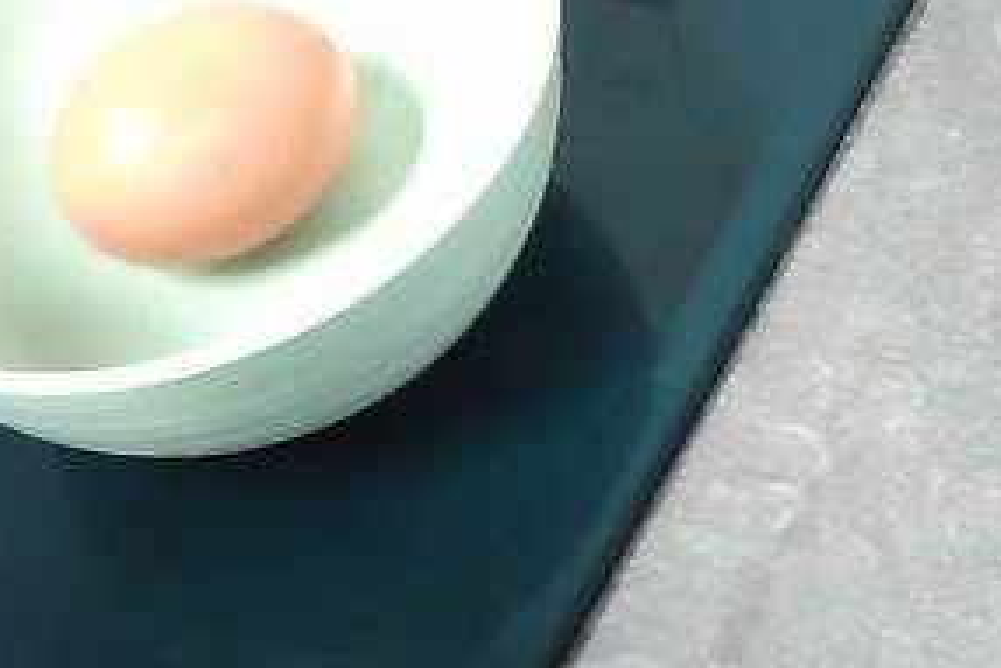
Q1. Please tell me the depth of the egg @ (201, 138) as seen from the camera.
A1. Approximately 27.9 cm.

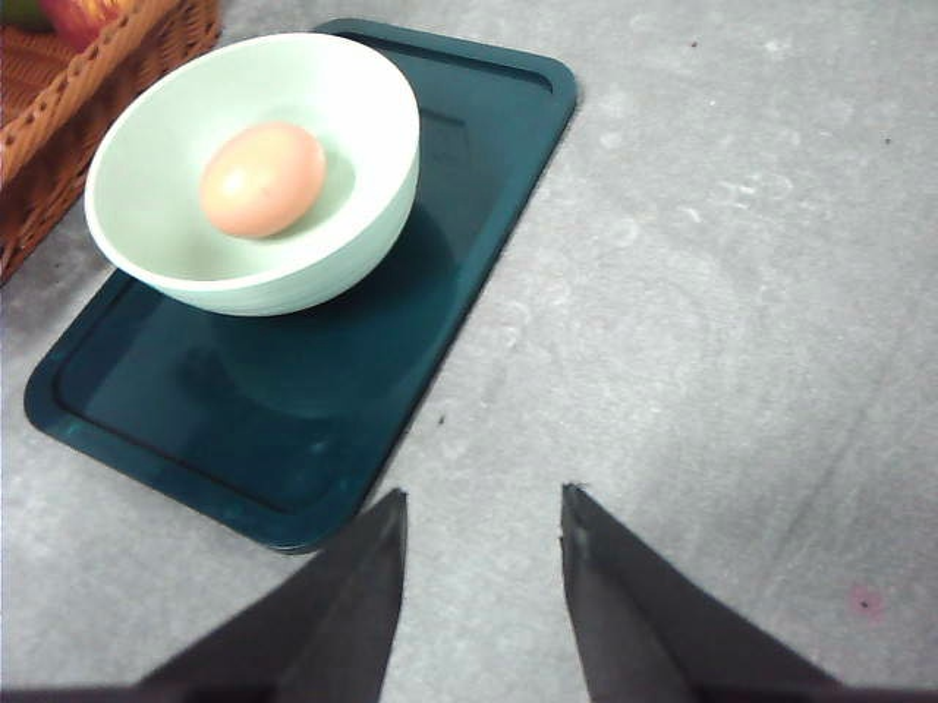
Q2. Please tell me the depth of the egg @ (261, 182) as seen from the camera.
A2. Approximately 28.0 cm.

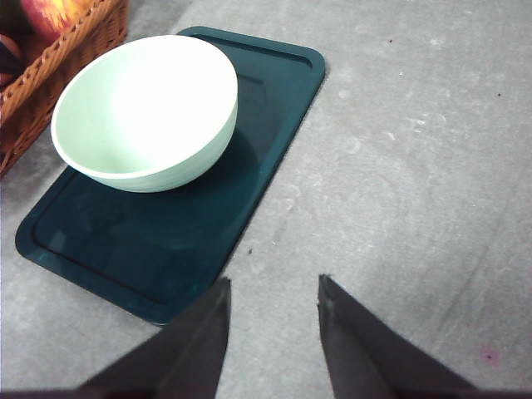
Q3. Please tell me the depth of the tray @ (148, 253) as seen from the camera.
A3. Approximately 27.2 cm.

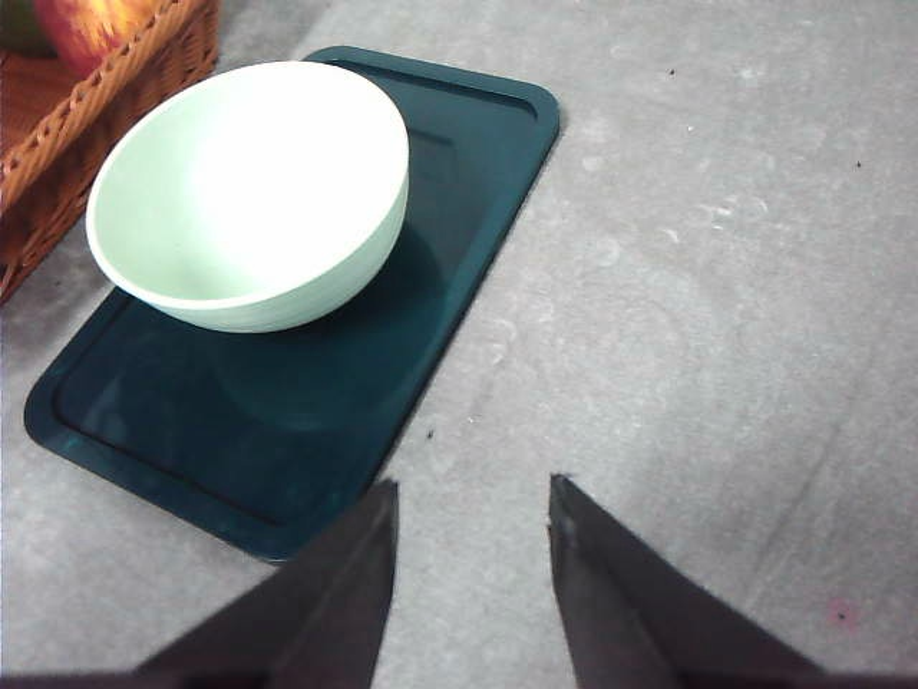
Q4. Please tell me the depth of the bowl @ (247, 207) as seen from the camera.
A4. Approximately 31.4 cm.

